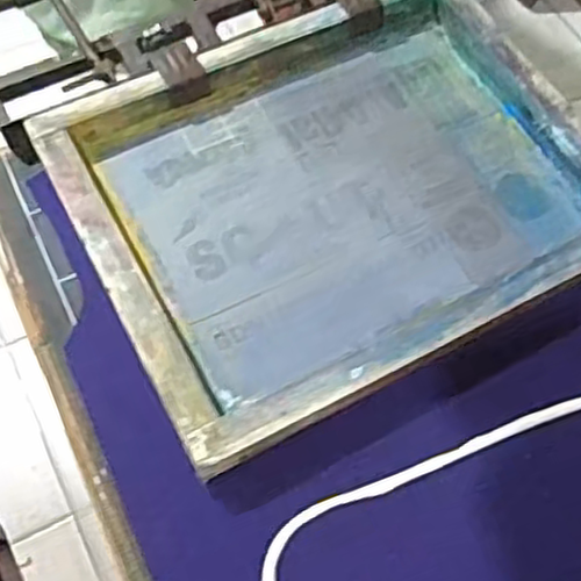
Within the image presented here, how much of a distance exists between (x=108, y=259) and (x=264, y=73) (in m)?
0.337

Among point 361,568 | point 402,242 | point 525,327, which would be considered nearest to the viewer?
point 361,568

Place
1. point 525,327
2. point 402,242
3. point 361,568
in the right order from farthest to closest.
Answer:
1. point 402,242
2. point 525,327
3. point 361,568

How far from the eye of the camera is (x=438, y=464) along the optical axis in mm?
779

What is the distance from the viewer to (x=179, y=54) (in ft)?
3.321

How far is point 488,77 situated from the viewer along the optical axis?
1.037 metres

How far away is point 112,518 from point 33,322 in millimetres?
235

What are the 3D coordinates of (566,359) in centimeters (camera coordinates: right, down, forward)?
(28.4, 7.1, 82.3)

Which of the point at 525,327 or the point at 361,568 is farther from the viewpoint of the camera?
the point at 525,327

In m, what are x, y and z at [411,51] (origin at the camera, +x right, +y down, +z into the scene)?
(0.164, -0.319, 1.097)

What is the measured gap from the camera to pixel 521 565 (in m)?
0.760

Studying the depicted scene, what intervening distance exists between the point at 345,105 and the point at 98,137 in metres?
0.305

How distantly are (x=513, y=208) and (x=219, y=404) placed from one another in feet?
1.357

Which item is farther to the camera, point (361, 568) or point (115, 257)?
point (115, 257)

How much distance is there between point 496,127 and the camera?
39.49 inches

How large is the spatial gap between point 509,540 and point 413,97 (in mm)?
551

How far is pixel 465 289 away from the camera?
87.3 centimetres

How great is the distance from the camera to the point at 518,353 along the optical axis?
0.810 m

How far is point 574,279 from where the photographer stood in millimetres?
845

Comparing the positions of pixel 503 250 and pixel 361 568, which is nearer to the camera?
pixel 361 568

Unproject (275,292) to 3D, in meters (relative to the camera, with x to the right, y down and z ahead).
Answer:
(-0.015, 0.003, 0.882)

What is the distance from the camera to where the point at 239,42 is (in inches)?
40.22

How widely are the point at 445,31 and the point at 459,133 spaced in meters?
0.174
